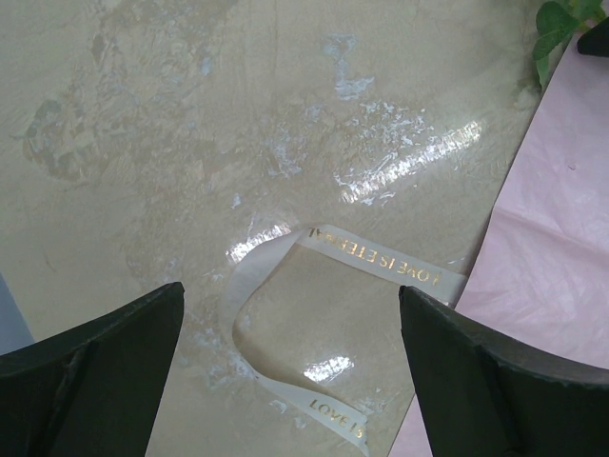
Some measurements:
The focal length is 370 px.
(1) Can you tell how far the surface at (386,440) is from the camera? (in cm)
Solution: 30.4 cm
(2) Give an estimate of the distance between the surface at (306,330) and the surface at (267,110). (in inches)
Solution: 7.3 in
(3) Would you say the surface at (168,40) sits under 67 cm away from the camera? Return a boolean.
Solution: true
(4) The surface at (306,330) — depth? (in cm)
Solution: 30.8 cm
